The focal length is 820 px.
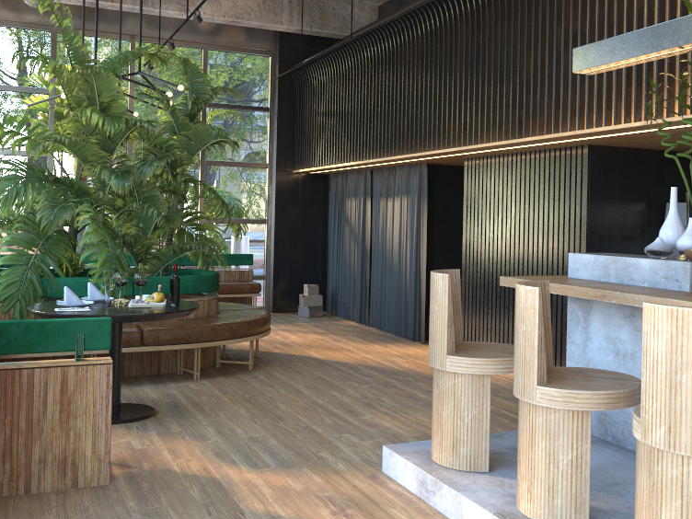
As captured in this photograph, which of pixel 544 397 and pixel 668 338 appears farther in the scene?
pixel 544 397

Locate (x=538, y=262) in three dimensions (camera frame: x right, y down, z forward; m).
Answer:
(1.70, 0.03, 7.10)

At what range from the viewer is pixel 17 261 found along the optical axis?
22.2ft

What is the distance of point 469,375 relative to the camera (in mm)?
4027

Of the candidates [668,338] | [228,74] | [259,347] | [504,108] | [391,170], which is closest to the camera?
[668,338]

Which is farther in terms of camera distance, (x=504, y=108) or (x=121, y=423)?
(x=504, y=108)

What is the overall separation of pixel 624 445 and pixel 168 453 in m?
2.60

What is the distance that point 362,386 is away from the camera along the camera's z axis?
6.83 m

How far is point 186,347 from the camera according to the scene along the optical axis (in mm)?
6914

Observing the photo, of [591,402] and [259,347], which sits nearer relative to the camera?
[591,402]

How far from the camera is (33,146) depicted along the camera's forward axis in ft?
23.4

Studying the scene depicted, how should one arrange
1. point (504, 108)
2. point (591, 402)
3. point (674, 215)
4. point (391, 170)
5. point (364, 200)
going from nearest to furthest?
1. point (591, 402)
2. point (674, 215)
3. point (504, 108)
4. point (391, 170)
5. point (364, 200)

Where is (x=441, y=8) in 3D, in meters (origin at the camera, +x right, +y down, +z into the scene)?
(0.90, -2.39, 7.63)

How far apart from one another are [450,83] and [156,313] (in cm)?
369

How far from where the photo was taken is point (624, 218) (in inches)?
260

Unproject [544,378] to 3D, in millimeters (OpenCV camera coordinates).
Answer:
(820, 493, 3343)

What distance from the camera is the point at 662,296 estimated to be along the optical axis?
3692 mm

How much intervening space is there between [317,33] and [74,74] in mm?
4785

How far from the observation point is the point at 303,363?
7.85 m

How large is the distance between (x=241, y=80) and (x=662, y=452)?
395 inches

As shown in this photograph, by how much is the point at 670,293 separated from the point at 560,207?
2966 mm

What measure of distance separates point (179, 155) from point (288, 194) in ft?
14.3

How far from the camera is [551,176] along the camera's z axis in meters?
6.91
